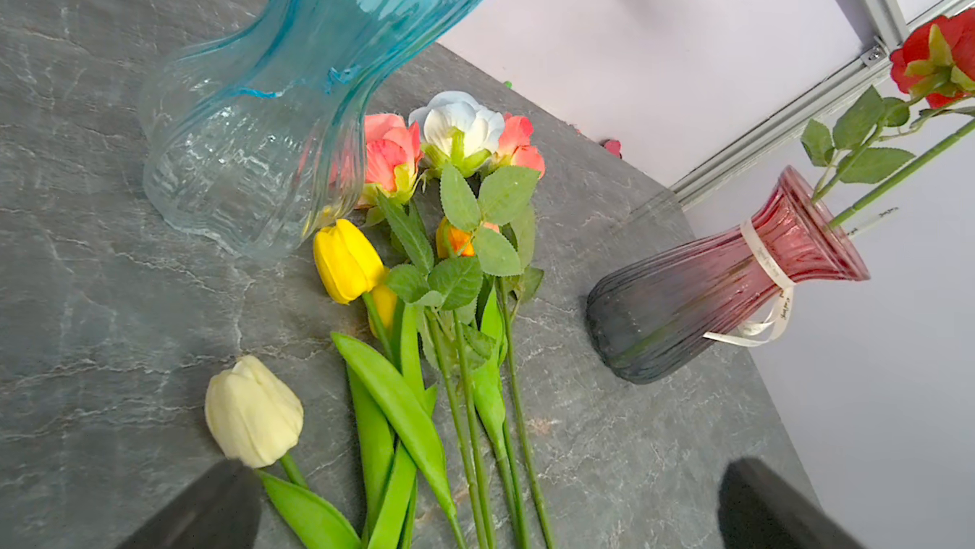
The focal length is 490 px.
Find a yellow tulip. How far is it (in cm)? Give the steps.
Pixel: (351, 266)
Edge pixels: (320, 274), (371, 245)
Size in pixels = √((371 - 320)² + (274 - 245)²) = 59 px
Actual size ≈ 3.3 cm
Distance from the camera = focal length · actual size / size in pixels = 490 · 3.3 / 59 = 27.4 cm
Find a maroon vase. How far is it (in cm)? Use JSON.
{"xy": [693, 291], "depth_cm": 42.7}
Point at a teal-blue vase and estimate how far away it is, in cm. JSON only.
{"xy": [254, 103], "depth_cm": 21.5}
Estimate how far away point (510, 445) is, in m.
0.325
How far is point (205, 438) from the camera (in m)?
0.221
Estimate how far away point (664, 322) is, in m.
0.438
